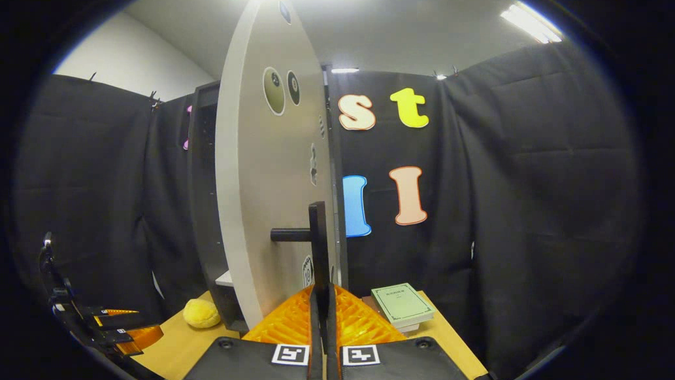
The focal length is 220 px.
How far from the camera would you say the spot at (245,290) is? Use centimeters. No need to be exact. around 9 centimeters
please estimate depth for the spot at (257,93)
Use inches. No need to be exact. around 4 inches
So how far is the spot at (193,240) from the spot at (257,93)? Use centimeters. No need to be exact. around 75 centimeters
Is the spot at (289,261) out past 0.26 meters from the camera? no
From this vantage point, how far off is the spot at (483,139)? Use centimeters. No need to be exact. around 78 centimeters
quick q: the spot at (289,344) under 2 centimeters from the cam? no
